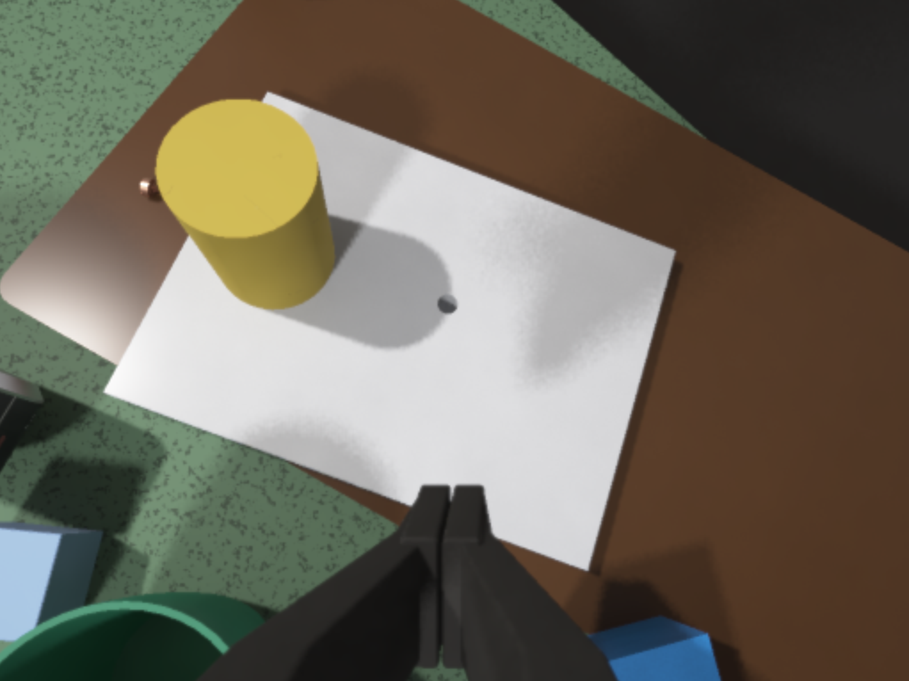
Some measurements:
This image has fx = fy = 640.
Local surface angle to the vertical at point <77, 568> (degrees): 0°
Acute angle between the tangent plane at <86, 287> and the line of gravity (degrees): 90°
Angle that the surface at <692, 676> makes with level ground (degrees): 0°
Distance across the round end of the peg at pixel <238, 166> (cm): 5 centimetres
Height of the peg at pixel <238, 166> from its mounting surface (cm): 7 centimetres
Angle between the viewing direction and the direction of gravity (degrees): 16°
